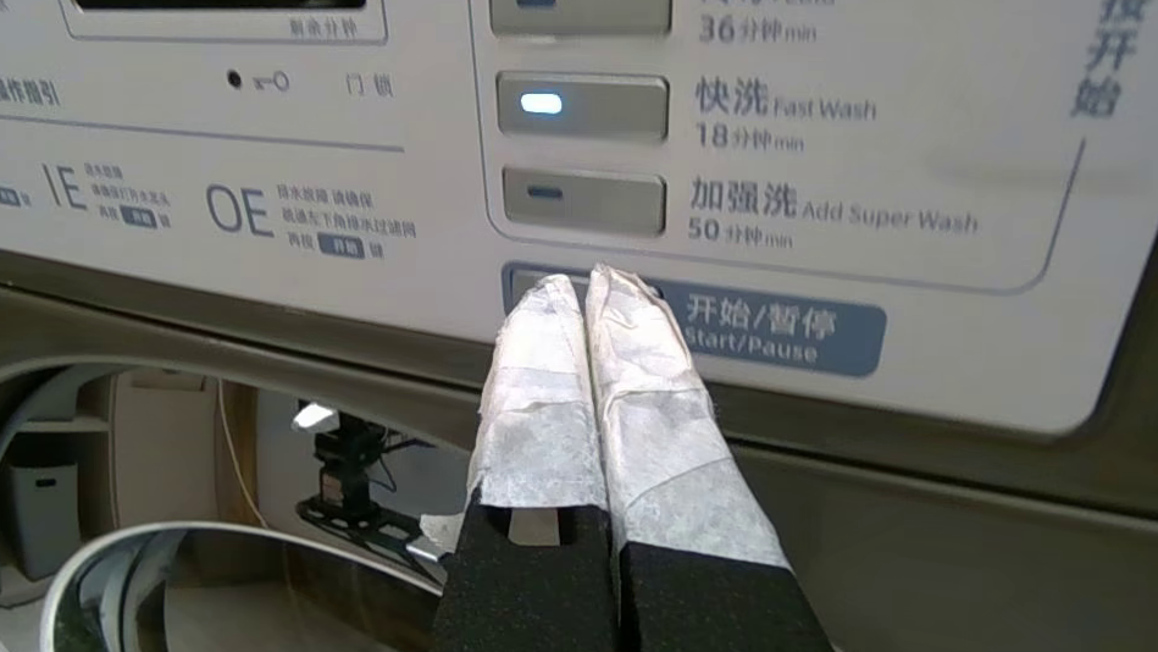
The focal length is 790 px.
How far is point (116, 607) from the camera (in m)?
0.430
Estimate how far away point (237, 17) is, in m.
0.152
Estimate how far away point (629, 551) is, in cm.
8.1
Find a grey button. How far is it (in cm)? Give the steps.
Position in the image: (554, 0)
Edge pixels: (489, 0), (670, 0)
Apparent size = 670 - 489 = 181 px
True size: about 3.0 cm
Depth = focal length * true size / apparent size = 790 * 3.0 / 181 = 13.1 cm
